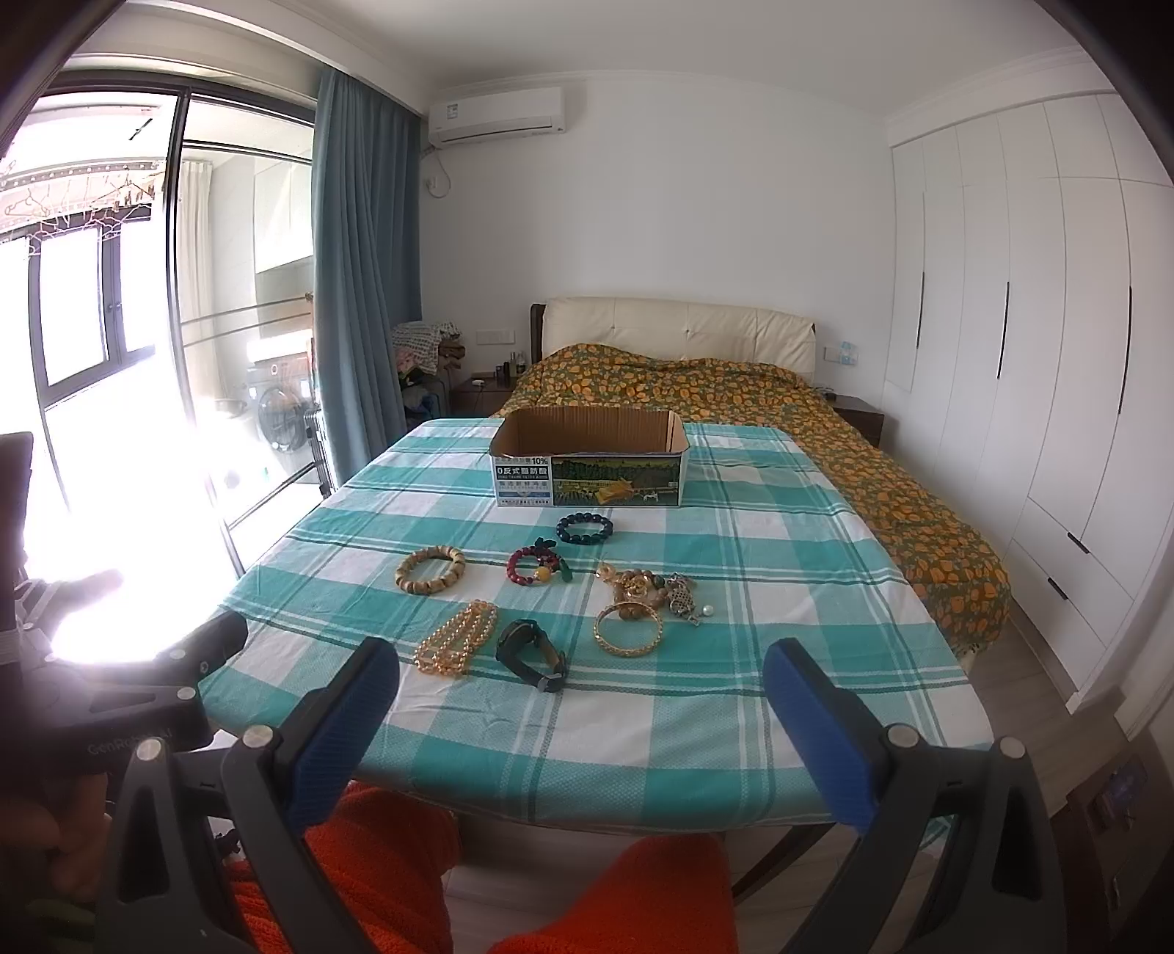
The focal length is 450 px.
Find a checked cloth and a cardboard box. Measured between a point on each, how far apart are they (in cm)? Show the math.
Checked cloth: pixel (670, 740), depth ≈ 31.6 cm
Cardboard box: pixel (637, 455), depth ≈ 62.1 cm
Offset across the image ≈ 25.5 cm
Depth offset = 62.1 - 31.6 = 30.5 cm
Total distance = √(offset across the image² + depth offset²) = √(25.5² + 30.5²) = 39.8 cm
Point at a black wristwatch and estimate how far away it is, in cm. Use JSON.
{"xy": [519, 634], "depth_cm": 39.2}
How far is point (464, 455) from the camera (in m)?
0.861
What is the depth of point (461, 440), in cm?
93.8
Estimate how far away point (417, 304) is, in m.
2.675
